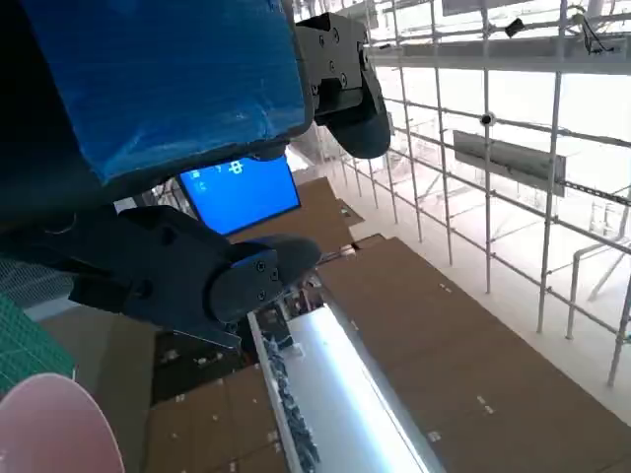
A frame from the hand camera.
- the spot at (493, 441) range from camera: 6.1 feet
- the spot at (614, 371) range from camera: 7.7 feet
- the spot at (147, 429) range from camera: 7.8 feet
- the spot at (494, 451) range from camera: 6.0 feet
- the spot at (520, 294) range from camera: 10.2 feet
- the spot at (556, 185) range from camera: 9.4 feet
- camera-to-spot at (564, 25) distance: 7.5 feet
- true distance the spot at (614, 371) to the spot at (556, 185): 4.3 feet
